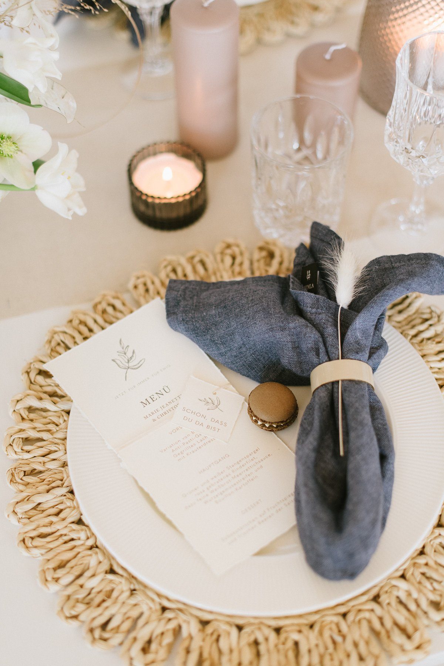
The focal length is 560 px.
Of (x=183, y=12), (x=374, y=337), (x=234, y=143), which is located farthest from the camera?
(x=234, y=143)

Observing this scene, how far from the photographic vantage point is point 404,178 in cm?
84

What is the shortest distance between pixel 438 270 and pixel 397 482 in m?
0.21

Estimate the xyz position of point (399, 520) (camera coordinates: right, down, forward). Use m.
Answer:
(0.15, 0.16, 0.48)

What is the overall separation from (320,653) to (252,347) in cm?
28

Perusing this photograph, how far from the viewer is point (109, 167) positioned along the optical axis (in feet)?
2.82

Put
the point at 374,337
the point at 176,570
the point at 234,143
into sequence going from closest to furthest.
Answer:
the point at 176,570 → the point at 374,337 → the point at 234,143

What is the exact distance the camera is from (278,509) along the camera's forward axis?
1.62 ft

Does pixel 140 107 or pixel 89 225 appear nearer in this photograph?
pixel 89 225

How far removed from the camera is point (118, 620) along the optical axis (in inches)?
18.4

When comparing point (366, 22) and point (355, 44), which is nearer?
point (366, 22)

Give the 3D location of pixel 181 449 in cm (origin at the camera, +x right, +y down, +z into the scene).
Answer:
(-4, 11, 54)

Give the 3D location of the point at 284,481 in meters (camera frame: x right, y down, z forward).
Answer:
(0.06, 0.14, 0.51)

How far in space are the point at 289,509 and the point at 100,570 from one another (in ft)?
0.57

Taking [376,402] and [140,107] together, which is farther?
[140,107]

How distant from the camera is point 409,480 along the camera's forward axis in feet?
1.66

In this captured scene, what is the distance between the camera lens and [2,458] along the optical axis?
0.57 metres

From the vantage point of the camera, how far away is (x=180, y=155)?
80 centimetres

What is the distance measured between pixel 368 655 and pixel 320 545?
0.33ft

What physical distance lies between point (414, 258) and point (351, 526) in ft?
0.92

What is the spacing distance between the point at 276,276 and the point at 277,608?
0.33 meters

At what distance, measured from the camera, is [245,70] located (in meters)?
0.99

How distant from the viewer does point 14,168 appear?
1.80 feet
